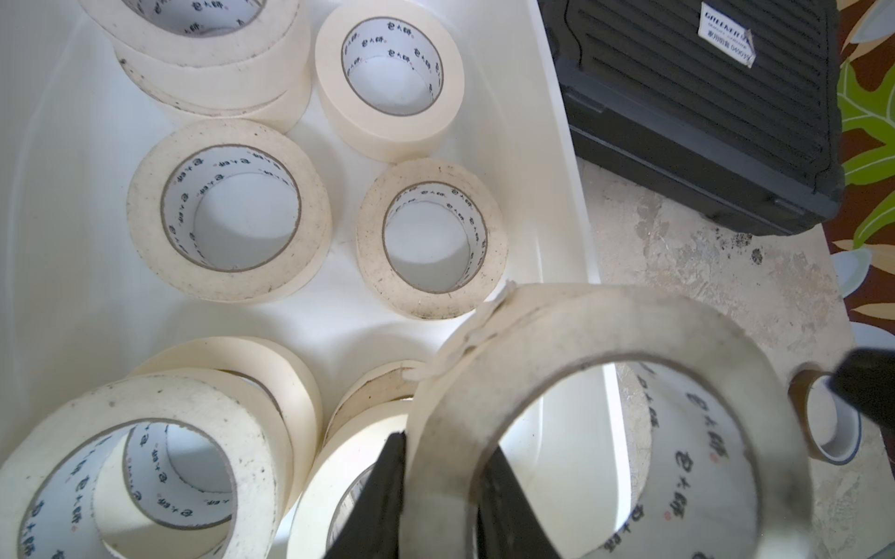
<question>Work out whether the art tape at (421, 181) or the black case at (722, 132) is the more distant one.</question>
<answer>the black case</answer>
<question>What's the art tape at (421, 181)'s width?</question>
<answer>approximately 11.3 cm</answer>
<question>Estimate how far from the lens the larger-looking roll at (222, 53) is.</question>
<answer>approximately 17.8 cm</answer>
